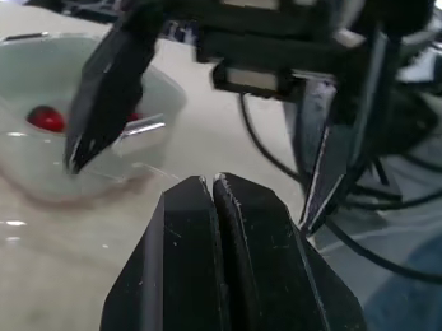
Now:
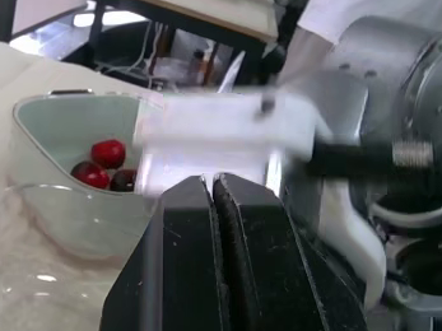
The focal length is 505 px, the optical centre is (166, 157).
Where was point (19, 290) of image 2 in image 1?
out of view
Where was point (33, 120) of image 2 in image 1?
out of view
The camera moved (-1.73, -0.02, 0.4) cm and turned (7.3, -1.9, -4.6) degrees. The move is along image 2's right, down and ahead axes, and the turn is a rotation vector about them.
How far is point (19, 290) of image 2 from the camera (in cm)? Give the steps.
Same point in image 1: out of view, so can't triangulate
Estimated depth ≈ 32.4 cm
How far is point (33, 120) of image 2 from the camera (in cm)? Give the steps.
Same point in image 1: out of view, so can't triangulate
Estimated depth ≈ 41.5 cm
